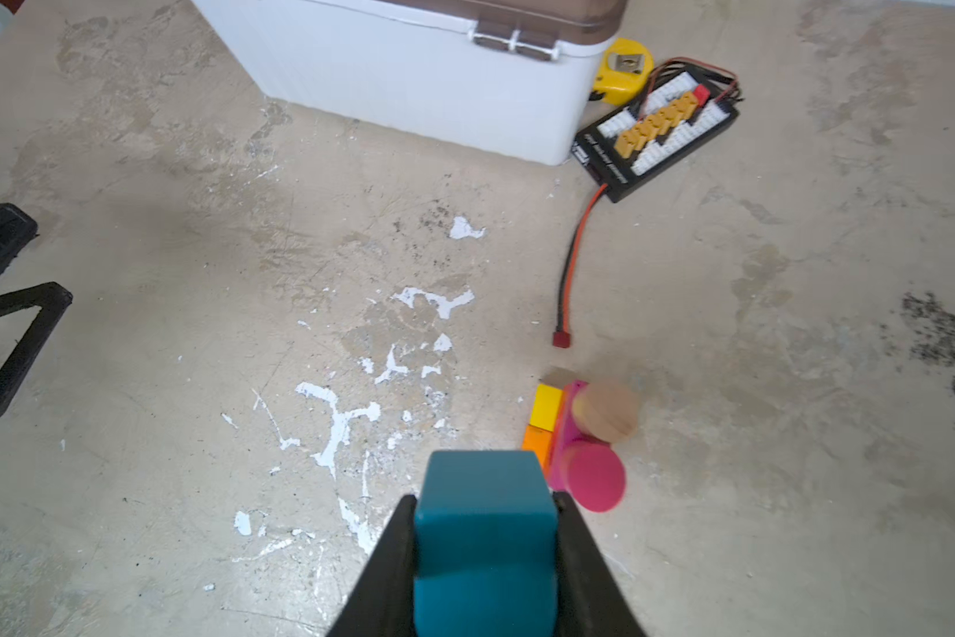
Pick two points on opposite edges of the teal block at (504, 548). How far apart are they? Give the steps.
Real size ≈ 2.7 cm
Edge pixels: (416, 548), (555, 548)
Size in pixels = 555 − 416 = 139 px
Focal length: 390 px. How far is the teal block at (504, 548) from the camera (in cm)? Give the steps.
Depth = focal length × real size ÷ size in pixels = 390 × 2.7 ÷ 139 = 7.6 cm
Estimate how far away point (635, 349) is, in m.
0.31
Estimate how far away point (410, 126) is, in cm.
36.5
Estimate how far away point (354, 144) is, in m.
0.38
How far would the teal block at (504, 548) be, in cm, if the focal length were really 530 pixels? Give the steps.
Depth = focal length × real size ÷ size in pixels = 530 × 2.7 ÷ 139 = 10.3 cm
